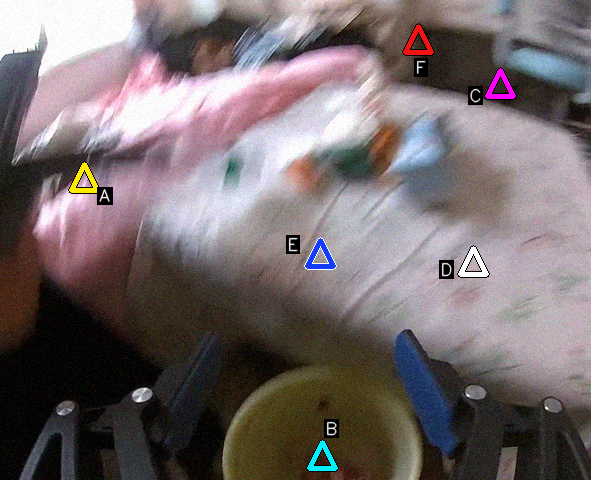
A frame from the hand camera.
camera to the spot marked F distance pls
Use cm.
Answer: 86.4
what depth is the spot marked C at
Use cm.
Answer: 106.1
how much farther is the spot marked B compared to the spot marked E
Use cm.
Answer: 16.0
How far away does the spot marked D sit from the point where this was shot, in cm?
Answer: 16.5
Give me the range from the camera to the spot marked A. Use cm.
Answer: 36.0
